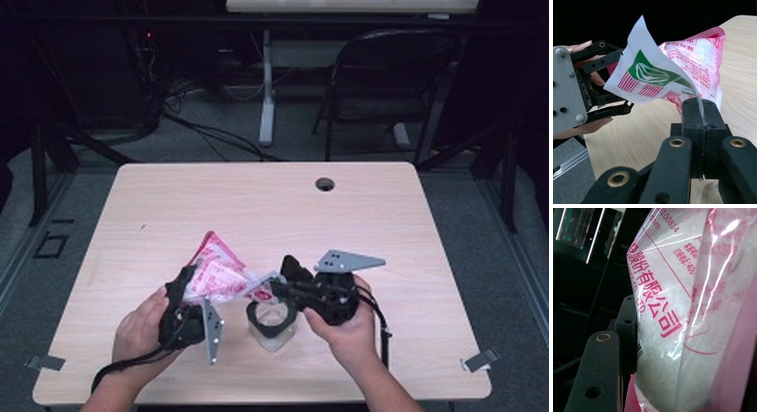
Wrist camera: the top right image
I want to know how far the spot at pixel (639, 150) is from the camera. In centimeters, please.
Around 33.0 centimeters.
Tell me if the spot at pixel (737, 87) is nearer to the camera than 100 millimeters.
No
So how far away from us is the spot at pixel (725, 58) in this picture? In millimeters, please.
The camera is 429 millimeters from the spot at pixel (725, 58).
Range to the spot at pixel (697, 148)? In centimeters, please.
7.9 centimeters or so.
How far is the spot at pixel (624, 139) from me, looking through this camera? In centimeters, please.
37.0 centimeters.
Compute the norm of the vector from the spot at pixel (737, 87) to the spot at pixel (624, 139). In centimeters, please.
Somewhere around 24.2 centimeters.
